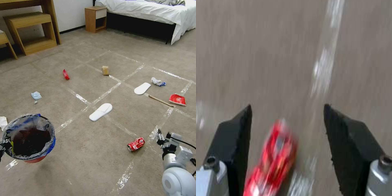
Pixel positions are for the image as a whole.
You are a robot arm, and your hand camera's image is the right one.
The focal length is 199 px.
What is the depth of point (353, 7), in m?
0.572
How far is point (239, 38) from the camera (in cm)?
60.2
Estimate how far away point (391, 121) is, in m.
0.414
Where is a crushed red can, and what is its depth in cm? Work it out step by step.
Pixel: (271, 169)
Edges: (258, 165), (285, 178)
Apparent size = sqrt((285 - 258)**2 + (178 - 165)**2) = 30 px
Actual size ~ 5.8 cm
Distance from the camera = focal length * actual size / apparent size = 199 * 5.8 / 30 = 38.5 cm
